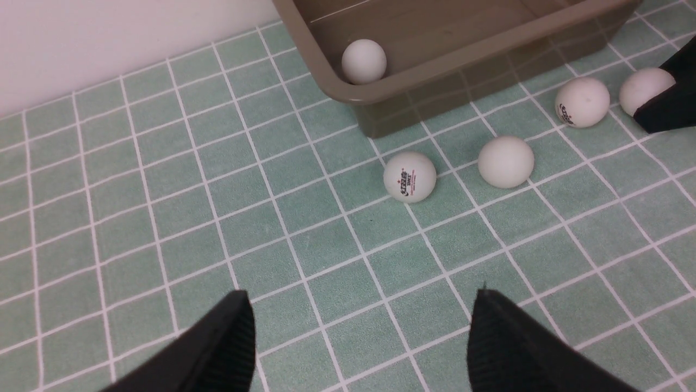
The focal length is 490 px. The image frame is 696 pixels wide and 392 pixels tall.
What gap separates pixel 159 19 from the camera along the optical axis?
47.0 cm

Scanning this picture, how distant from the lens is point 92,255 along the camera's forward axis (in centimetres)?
39.7

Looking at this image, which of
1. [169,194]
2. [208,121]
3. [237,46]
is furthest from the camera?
[237,46]

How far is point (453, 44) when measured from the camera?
0.478m

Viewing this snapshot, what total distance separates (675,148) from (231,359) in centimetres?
41.9

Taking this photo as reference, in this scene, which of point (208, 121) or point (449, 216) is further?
point (208, 121)

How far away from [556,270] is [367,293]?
13.6 cm

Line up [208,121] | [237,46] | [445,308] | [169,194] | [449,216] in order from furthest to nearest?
[237,46]
[208,121]
[169,194]
[449,216]
[445,308]

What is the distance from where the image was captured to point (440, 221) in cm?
38.3

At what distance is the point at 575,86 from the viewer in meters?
0.389

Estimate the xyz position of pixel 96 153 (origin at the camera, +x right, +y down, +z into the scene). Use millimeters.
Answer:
(-232, -45, 452)

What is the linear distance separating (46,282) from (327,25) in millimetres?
346

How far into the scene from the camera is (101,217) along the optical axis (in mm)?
415

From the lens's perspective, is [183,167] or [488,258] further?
[183,167]

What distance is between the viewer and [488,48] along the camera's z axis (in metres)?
0.350

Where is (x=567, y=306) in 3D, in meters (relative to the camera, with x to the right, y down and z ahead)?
(0.150, 0.072, 0.340)

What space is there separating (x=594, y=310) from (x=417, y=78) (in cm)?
20.0

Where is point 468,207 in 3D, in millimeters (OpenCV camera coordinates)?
(94, 4, 387)

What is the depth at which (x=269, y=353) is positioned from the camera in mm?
342

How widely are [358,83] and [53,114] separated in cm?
30.0

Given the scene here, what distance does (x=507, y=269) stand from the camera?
14.07 inches

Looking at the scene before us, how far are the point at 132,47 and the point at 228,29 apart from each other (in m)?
0.095

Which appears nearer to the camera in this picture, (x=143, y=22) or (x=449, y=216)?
(x=449, y=216)
